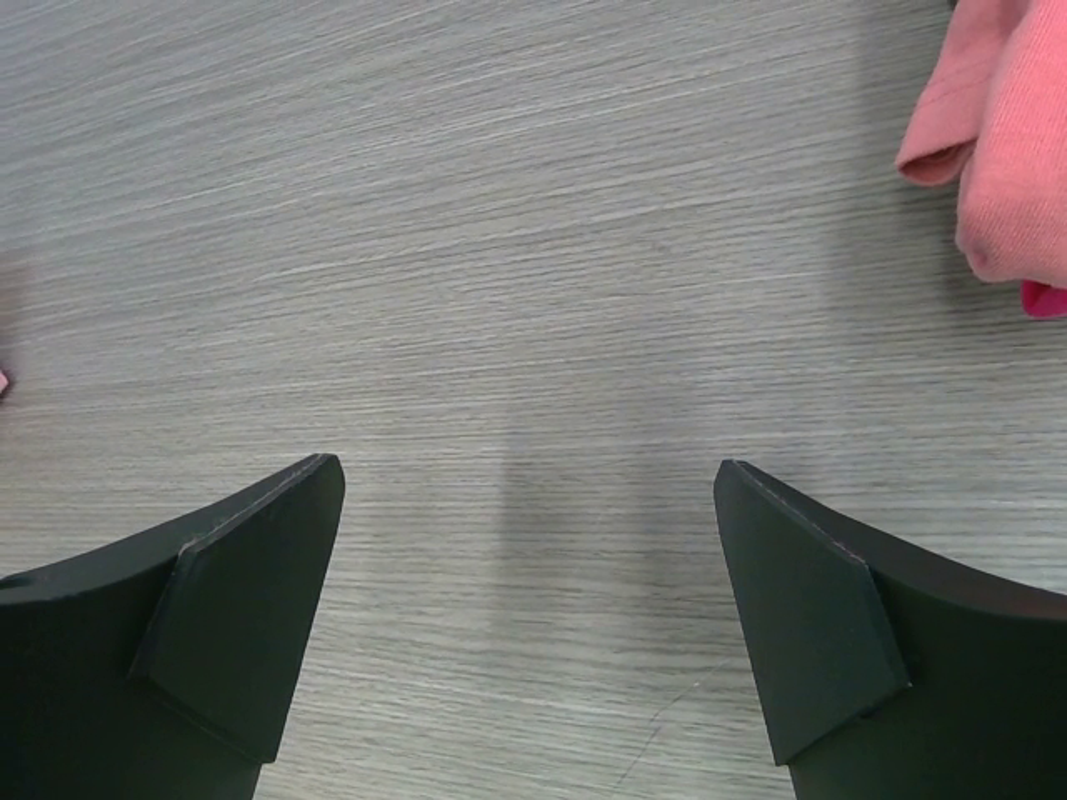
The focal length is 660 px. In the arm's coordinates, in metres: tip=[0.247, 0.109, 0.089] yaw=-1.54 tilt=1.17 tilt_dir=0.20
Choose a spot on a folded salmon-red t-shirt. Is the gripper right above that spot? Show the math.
Folded salmon-red t-shirt: pixel (999, 150)
Where the gripper would land: (613, 509)
Gap right in the image: about 0.099 m
Gap up in the image: about 0.053 m
Image right, in the arm's axes = (cos(yaw), sin(yaw)) = (cos(-1.54), sin(-1.54)) = (0.031, -1.000)
Image up, in the arm's axes = (-sin(yaw), cos(yaw)) = (1.000, 0.031)
Move = gap right * image right + gap up * image up = 0.099 * (0.031, -1.000) + 0.053 * (1.000, 0.031) = (0.056, -0.097) m
Goal = tip + move = (0.247, 0.109) + (0.056, -0.097) = (0.303, 0.012) m
Distance to move = sqrt(0.056^2 + (-0.097)^2) = 0.112 m
Lined up (within 0.02 m)? 0.112 >= 0.02, so no
